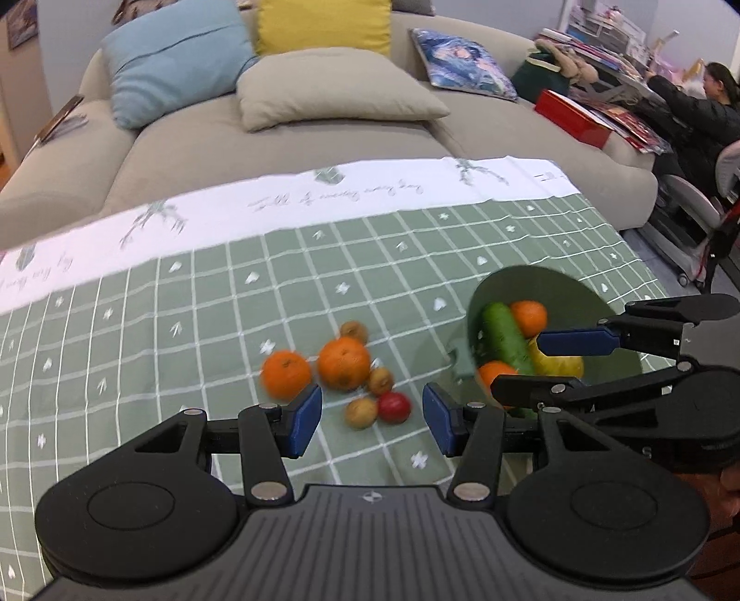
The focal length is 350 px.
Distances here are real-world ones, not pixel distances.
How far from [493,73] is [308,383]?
116.0cm

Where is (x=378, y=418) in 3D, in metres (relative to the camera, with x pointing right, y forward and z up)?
(0.006, 0.296, -0.097)

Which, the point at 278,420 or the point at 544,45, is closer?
the point at 278,420

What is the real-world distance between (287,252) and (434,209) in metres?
0.235

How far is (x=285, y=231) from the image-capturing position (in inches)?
17.28

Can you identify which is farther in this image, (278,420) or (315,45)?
(315,45)

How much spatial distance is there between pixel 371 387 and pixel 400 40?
3.987 feet

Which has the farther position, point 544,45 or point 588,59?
point 588,59

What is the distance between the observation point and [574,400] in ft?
0.419

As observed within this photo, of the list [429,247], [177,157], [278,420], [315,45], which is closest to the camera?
[278,420]

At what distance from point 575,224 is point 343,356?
0.510m

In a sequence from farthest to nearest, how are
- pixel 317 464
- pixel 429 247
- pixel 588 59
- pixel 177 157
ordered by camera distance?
1. pixel 588 59
2. pixel 177 157
3. pixel 429 247
4. pixel 317 464

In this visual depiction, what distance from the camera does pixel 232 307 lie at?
0.354 metres

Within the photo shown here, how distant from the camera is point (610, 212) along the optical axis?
91.8 cm

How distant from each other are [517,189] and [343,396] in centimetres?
51.5

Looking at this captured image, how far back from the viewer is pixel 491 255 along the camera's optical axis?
1.481 feet

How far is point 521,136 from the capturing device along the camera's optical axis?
0.775m

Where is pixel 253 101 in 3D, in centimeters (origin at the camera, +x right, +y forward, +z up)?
(-24.6, 59.1, 43.1)

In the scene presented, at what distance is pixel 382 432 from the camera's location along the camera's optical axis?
28.8cm

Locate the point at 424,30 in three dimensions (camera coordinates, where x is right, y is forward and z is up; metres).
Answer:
(0.189, 0.920, 0.991)

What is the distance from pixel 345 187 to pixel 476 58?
0.855m

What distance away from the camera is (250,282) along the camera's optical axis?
377 millimetres

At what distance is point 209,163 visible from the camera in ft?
1.775
